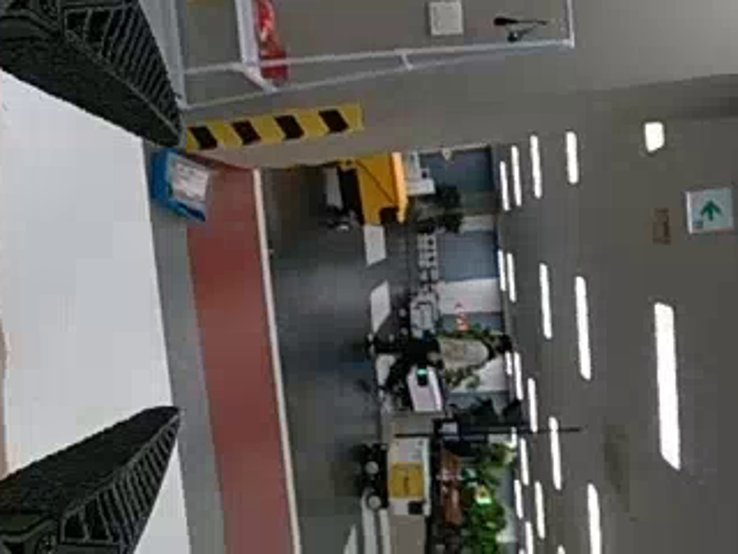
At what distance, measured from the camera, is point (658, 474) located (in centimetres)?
402.1

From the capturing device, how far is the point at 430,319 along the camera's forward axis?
9.548m

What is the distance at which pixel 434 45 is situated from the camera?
6.232 feet

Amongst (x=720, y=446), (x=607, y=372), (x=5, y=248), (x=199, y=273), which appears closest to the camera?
(x=5, y=248)

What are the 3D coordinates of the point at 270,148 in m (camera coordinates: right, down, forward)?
(-0.454, -0.595, 2.326)

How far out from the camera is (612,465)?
5.213 metres

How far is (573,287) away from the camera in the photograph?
641.1 centimetres

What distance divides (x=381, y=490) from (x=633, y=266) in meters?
3.291

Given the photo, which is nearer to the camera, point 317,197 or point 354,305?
point 317,197

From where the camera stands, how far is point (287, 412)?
10.650ft

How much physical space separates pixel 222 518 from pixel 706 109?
2908mm

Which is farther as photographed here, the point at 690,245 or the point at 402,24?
the point at 690,245

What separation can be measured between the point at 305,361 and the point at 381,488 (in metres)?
2.221

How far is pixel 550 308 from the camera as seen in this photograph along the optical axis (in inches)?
310.37

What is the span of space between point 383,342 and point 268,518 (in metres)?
4.492

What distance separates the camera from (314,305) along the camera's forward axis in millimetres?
4086

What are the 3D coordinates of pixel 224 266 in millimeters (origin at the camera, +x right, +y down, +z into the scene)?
(-726, -52, 2537)

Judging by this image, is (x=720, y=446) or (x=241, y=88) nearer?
(x=241, y=88)

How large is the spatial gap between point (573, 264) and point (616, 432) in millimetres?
2193

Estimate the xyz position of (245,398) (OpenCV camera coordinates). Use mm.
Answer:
(-652, 641, 2657)

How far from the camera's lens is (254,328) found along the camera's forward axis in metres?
2.846

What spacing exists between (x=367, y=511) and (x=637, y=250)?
369.8 cm

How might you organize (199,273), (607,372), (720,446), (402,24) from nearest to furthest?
1. (402,24)
2. (199,273)
3. (720,446)
4. (607,372)
